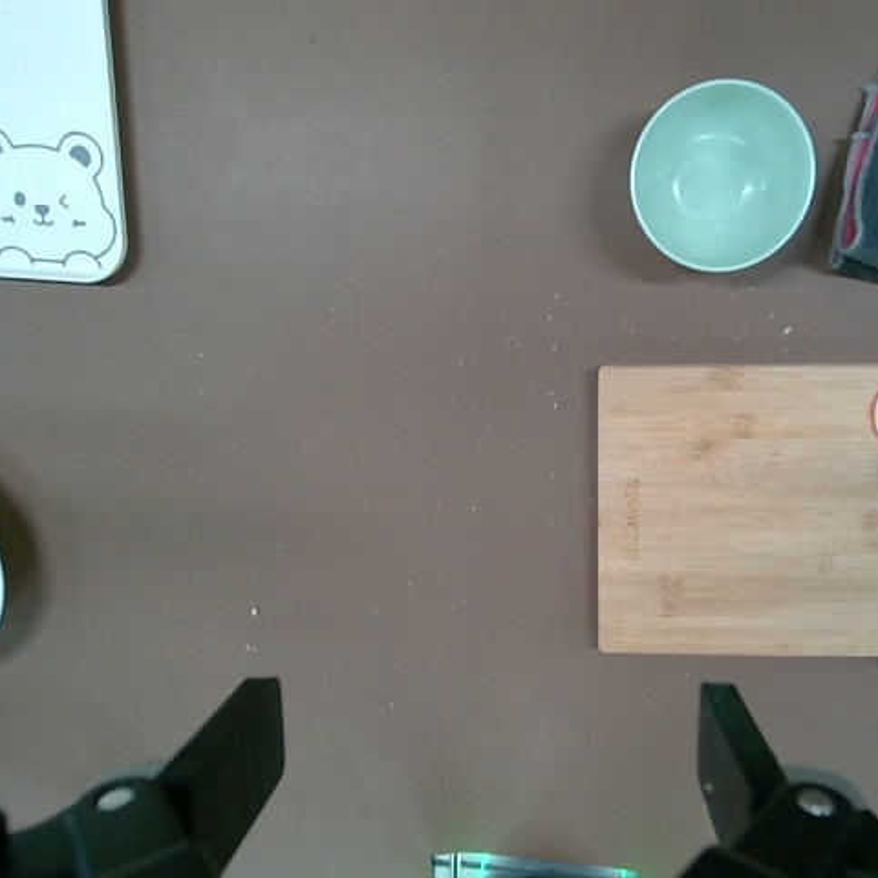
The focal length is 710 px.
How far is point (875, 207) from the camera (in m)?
0.48
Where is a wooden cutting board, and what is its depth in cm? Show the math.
Position in the image: (749, 483)
Edge pixels: (823, 366), (823, 653)
Size in pixels = 653 - 366 = 287 px
True size ≈ 23.4 cm
Depth = focal length · true size / size in pixels = 710 · 23.4 / 287 = 57.9 cm
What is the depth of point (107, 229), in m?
0.55
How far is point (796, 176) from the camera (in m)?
0.46
